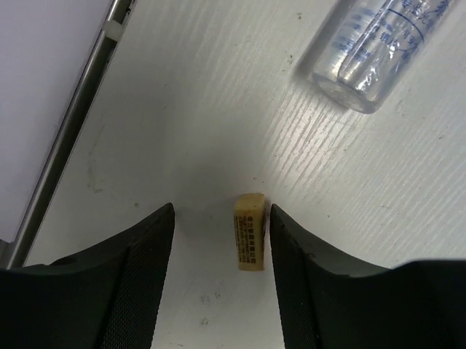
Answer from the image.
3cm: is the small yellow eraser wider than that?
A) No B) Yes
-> A
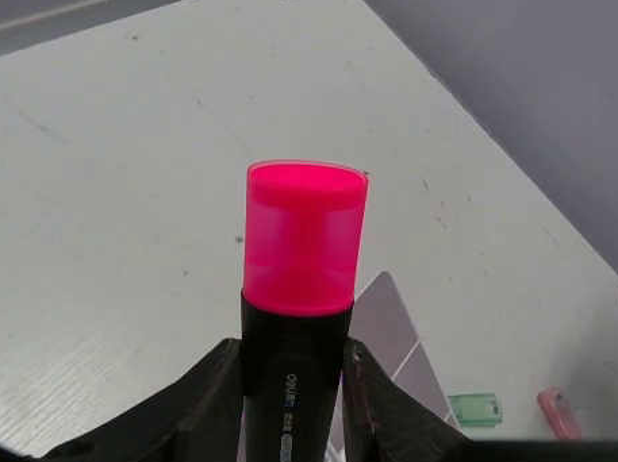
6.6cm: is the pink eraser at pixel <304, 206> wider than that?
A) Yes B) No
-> B
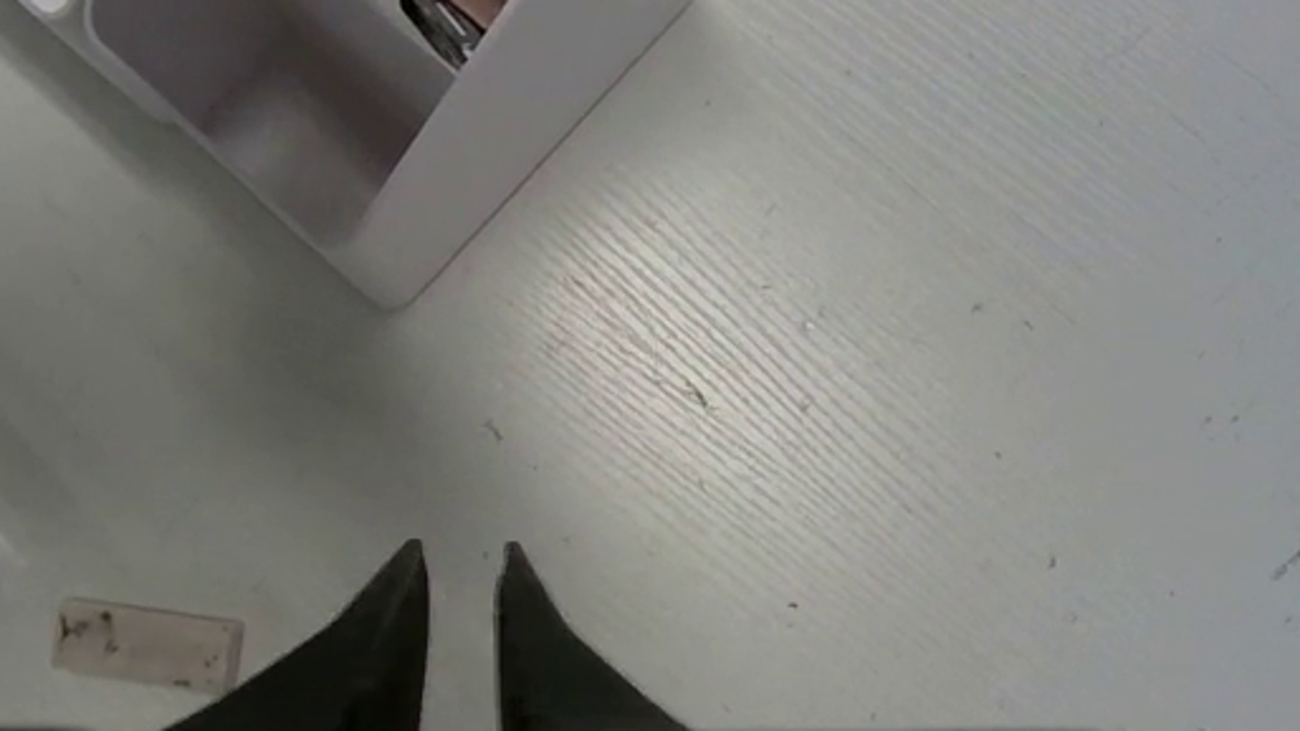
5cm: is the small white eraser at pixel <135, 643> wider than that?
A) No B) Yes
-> A
